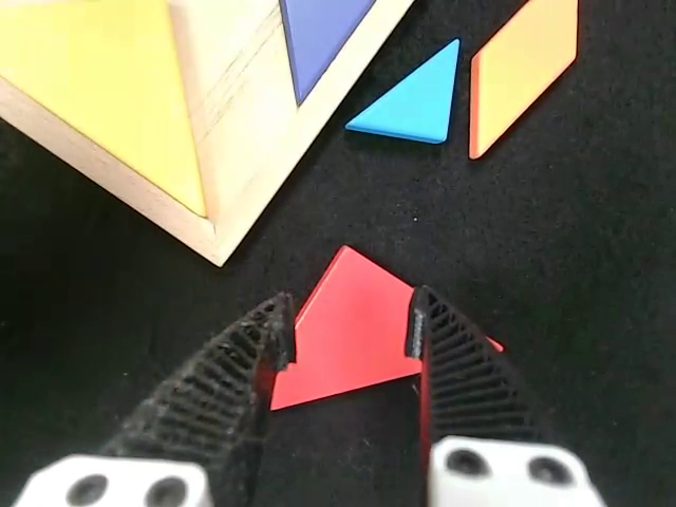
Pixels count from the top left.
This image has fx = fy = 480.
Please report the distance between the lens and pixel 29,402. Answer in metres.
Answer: 0.160
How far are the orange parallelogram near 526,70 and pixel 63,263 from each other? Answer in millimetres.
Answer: 168
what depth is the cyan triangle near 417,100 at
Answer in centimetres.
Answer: 16.0
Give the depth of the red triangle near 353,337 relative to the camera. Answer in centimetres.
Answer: 16.5
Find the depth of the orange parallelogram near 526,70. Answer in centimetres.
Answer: 16.4
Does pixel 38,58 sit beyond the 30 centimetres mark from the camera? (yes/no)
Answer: no
